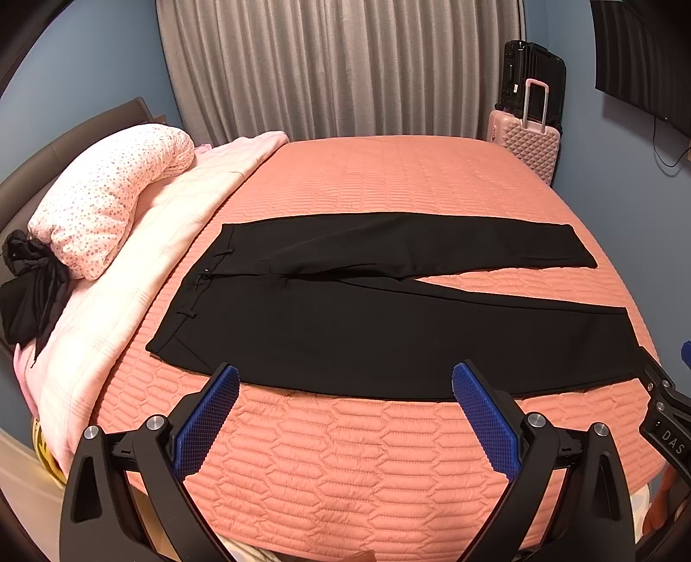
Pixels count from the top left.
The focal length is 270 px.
point <261, 137> depth value ... 50 inches.
point <274, 282> distance from lens ... 20 inches.
depth at point <522, 273> ... 20 inches.
distance to point <391, 116> minus distance to point <344, 470> ... 49 inches.
point <482, 333> z distance from camera ... 16 inches.
depth of point <216, 260> ... 23 inches.
point <391, 116> ↔ point <261, 137> distance ... 35 inches.
distance point <344, 470> to point <216, 260> ... 21 inches.
